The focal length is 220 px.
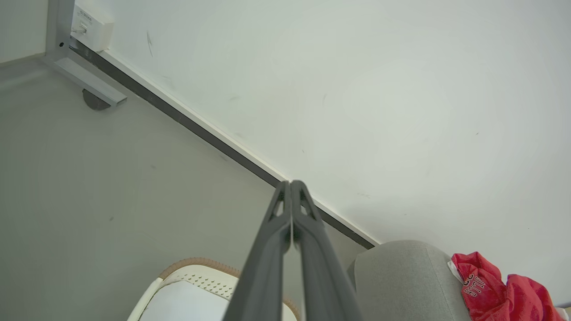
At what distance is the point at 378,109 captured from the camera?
616 millimetres

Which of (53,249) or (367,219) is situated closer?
(53,249)

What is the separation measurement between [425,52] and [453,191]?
499 mm

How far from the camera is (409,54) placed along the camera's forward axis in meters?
0.523

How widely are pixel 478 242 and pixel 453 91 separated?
712 millimetres

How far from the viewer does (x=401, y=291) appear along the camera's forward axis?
0.526 meters

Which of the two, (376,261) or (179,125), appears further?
(179,125)

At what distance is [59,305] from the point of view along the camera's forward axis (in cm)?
32.8

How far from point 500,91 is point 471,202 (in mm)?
409

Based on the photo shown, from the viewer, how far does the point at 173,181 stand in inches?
23.30

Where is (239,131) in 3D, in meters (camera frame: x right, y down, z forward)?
(-0.152, -0.128, 0.718)

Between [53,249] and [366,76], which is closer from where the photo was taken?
[53,249]

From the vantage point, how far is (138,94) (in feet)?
2.202

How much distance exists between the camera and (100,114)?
1.844 feet

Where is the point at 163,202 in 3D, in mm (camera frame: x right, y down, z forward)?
(-307, 81, 540)

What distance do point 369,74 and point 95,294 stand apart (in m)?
0.757

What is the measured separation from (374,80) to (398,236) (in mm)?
670

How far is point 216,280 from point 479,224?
985 mm

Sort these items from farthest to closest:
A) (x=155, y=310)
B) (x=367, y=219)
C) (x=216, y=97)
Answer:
(x=367, y=219) > (x=216, y=97) > (x=155, y=310)

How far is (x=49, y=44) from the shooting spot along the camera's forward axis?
0.453m

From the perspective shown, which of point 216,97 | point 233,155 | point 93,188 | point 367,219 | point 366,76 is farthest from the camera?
point 367,219

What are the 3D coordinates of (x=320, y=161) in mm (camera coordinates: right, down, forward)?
(121, -32, 747)

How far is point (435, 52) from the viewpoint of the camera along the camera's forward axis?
0.513 m
